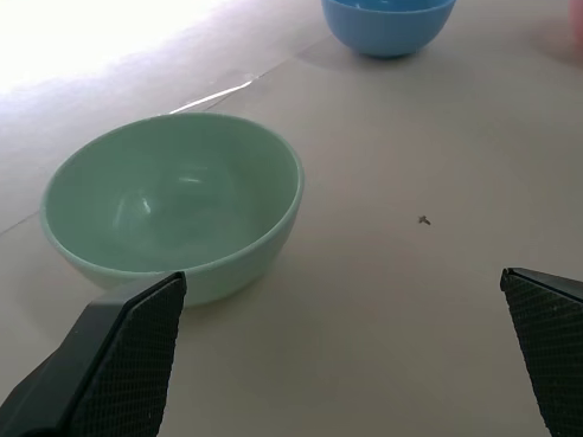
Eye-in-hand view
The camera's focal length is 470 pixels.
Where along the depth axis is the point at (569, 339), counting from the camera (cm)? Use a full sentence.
The distance from the camera to the point at (569, 339) is 7.7 cm.
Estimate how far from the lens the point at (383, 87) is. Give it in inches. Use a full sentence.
Seen from the camera, the point at (383, 87) lies at a depth of 16.7 in.
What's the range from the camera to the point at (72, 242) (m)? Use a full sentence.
Looking through the camera, the point at (72, 242) is about 0.238 m away.
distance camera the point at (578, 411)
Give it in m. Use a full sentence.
In this image, the depth of the point at (578, 411) is roughly 0.073 m.
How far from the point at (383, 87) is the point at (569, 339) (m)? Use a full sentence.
The Euclidean distance from the point at (569, 339) to the point at (383, 87) measures 0.375 m.
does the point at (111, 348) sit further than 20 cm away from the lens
Nope.
